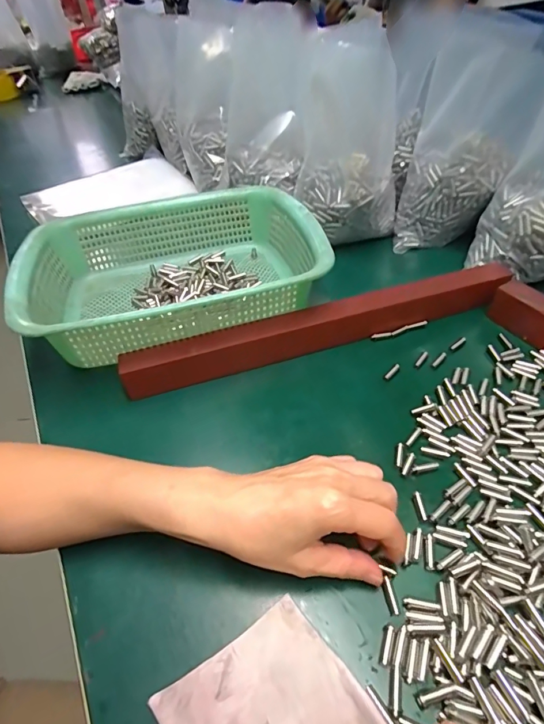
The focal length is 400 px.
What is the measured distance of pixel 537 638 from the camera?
0.738ft

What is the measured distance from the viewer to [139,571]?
0.26 metres

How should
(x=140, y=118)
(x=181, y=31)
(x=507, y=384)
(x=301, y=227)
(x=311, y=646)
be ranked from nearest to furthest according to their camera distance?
(x=311, y=646) < (x=507, y=384) < (x=301, y=227) < (x=181, y=31) < (x=140, y=118)

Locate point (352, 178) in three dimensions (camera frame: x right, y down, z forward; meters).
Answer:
(0.098, -0.224, 0.488)

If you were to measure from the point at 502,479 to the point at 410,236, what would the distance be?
334 mm

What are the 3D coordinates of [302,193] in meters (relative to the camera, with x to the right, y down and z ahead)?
(0.038, -0.213, 0.506)

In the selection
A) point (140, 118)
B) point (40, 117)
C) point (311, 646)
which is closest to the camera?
point (311, 646)

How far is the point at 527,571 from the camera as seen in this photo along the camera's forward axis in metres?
0.25

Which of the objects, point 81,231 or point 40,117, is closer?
point 81,231

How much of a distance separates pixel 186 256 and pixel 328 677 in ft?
1.50

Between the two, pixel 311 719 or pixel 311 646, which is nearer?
pixel 311 719

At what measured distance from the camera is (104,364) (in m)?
0.38

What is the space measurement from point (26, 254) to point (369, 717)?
0.46 meters

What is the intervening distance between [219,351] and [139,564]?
179 mm

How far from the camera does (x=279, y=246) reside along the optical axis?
467mm

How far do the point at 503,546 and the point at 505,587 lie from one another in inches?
0.95

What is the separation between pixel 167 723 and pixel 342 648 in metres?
0.10

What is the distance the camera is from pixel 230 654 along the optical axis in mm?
228

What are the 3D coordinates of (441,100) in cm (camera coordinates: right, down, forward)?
(19.3, -29.9, 45.7)

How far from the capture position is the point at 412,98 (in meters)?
0.51

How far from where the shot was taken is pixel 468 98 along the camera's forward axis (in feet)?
1.36

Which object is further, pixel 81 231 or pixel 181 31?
pixel 181 31

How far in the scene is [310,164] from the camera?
1.618ft
